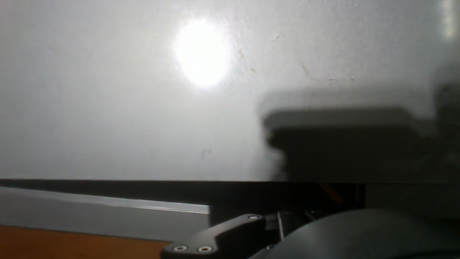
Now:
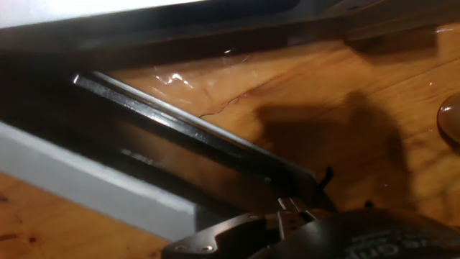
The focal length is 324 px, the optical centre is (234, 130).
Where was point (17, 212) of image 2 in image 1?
out of view
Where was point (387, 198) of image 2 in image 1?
out of view
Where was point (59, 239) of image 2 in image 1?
out of view
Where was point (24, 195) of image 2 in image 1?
out of view
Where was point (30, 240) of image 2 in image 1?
out of view
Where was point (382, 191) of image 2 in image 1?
out of view
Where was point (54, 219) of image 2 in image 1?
out of view
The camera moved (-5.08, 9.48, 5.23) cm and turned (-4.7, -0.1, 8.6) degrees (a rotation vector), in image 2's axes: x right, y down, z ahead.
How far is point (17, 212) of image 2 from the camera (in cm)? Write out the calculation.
Match in image 1: out of view, so can't triangulate
Estimated depth ≈ 47.8 cm
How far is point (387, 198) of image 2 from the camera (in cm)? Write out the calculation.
Match in image 1: out of view, so can't triangulate
Estimated depth ≈ 48.4 cm
